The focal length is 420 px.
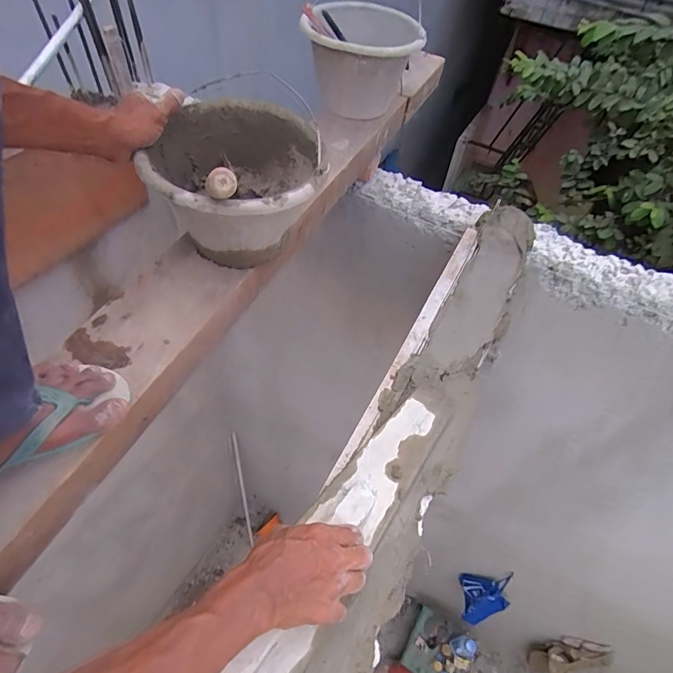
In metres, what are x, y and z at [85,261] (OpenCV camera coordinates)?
(-0.743, -0.222, 1.253)

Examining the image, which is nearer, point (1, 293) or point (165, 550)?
point (1, 293)

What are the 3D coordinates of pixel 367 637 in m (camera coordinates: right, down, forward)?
(0.034, 0.337, 0.474)

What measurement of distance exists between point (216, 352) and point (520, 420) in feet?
4.330

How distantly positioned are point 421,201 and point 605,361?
0.561 m

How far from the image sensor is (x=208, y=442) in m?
2.372

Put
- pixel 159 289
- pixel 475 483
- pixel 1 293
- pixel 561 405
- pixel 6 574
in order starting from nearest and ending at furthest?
1. pixel 1 293
2. pixel 6 574
3. pixel 159 289
4. pixel 561 405
5. pixel 475 483

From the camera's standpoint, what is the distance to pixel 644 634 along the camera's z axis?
1.784 meters

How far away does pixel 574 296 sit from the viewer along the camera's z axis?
88.7 centimetres

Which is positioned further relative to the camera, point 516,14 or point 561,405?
point 516,14

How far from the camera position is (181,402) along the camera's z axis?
213.0cm

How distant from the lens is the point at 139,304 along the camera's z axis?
0.612 metres

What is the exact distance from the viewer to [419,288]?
3.787ft

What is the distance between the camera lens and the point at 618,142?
2.192m

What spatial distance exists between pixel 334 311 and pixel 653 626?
1.807 m

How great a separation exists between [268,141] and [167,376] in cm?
39.7

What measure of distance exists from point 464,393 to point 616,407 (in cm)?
65.3

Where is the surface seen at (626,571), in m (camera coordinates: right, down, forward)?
(1.058, 0.857, 1.544)

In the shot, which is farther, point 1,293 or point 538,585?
point 538,585

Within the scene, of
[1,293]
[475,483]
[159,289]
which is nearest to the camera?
[1,293]

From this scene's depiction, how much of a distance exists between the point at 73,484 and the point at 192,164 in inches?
19.05

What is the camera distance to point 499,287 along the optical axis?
0.766 meters

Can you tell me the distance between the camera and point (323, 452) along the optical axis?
223.3cm
